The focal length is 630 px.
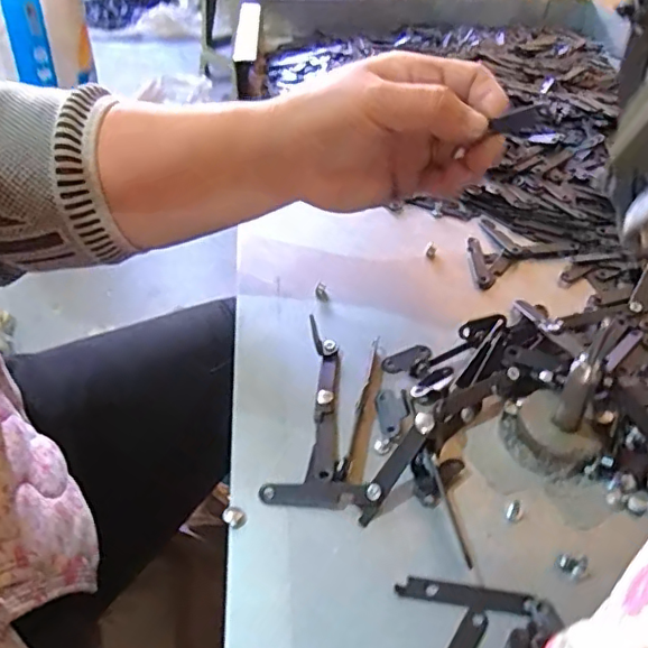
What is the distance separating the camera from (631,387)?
297 mm

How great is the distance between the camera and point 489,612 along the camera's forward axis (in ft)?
0.74

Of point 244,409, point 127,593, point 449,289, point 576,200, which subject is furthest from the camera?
point 127,593

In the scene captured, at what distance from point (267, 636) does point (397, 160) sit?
24.0cm

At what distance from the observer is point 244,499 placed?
0.868 ft

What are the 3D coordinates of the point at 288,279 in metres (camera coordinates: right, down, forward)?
(-0.021, -0.027, 0.387)

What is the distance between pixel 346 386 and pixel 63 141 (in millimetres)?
197

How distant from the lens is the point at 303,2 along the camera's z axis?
725mm

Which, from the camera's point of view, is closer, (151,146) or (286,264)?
(151,146)

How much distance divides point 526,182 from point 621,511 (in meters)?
0.27

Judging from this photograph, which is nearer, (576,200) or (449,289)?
(449,289)

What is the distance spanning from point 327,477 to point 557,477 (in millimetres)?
103

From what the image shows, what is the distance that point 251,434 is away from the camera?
292 mm

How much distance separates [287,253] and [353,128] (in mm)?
116

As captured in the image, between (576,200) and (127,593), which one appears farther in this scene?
(127,593)

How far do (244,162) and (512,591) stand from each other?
0.779 ft

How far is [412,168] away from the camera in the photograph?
347 mm

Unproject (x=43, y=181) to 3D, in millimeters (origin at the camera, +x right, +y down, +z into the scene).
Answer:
(-148, -75, 342)

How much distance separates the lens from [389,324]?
1.150 feet

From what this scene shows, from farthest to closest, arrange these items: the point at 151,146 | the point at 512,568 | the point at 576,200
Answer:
the point at 576,200
the point at 151,146
the point at 512,568

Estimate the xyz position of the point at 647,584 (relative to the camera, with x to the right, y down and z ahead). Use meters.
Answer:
(0.075, 0.060, 0.139)

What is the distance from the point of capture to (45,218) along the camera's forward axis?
35.1cm

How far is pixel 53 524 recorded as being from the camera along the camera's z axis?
355 mm
